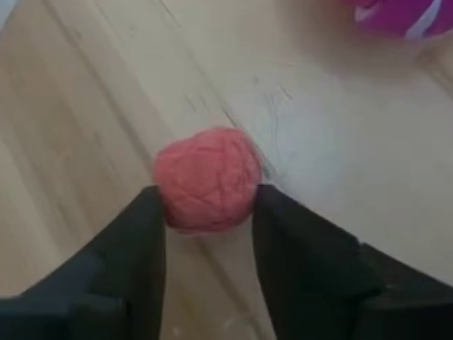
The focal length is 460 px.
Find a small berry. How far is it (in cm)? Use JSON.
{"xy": [204, 181], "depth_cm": 9.7}
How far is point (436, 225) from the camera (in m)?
0.11
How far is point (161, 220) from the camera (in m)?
0.09
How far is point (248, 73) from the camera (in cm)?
13.2
